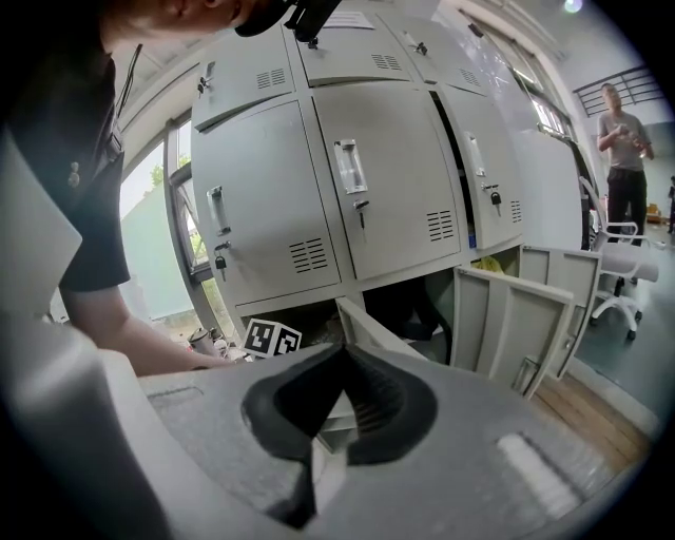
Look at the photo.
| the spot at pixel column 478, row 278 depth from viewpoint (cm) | 28.2 |
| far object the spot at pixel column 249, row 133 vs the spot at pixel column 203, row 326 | spot at pixel column 203, row 326 |
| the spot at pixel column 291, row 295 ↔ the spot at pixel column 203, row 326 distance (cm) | 138.7 |
